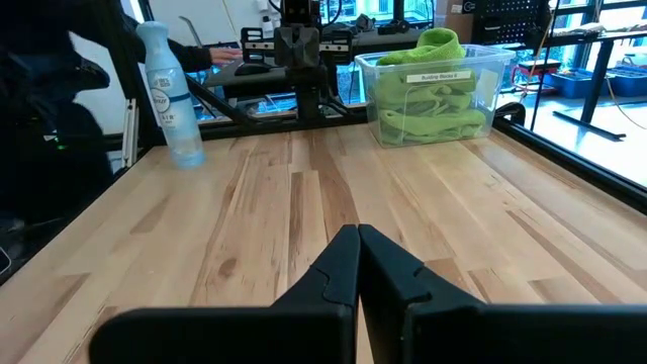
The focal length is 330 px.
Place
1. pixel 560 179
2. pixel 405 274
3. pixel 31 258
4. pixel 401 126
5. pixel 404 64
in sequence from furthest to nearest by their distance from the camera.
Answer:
pixel 401 126 > pixel 404 64 > pixel 560 179 > pixel 31 258 > pixel 405 274

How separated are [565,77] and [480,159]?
4098 millimetres

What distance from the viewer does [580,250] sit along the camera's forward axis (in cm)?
33.2

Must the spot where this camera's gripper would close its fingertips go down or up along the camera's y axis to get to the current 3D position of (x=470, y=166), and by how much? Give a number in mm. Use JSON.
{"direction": "up", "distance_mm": 44}

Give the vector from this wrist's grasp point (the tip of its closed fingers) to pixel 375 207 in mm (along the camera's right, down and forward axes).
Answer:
(51, 15, 328)

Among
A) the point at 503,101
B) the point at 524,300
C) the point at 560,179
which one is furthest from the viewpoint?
the point at 503,101

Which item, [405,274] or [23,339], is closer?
[405,274]

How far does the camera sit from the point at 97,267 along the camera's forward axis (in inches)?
14.64

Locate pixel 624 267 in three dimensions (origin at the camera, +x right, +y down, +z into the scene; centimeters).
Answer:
(27.9, 8.0, 30.7)

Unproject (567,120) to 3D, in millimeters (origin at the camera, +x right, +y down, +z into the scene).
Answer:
(2274, -590, 3105)

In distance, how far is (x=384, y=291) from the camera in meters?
0.072

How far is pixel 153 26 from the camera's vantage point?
0.498 m

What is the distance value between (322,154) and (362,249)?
0.536m

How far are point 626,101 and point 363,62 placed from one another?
4141 mm

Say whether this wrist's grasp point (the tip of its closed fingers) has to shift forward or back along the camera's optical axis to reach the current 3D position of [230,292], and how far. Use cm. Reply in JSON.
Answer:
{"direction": "forward", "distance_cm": 21.3}

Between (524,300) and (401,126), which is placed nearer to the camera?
(524,300)

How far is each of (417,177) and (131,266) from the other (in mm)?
396

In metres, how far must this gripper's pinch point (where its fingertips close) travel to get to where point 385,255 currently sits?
0.028

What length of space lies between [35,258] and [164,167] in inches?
10.37

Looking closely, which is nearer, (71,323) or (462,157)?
(71,323)

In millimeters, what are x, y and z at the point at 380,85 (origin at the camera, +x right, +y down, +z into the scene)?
(86, -163, 550)

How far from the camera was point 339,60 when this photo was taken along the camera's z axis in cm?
56.5

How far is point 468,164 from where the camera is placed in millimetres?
526

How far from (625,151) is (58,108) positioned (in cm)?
331.7

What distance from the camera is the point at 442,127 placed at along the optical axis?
60.1 cm

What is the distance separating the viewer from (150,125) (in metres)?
0.719

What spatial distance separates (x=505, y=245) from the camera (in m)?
0.350
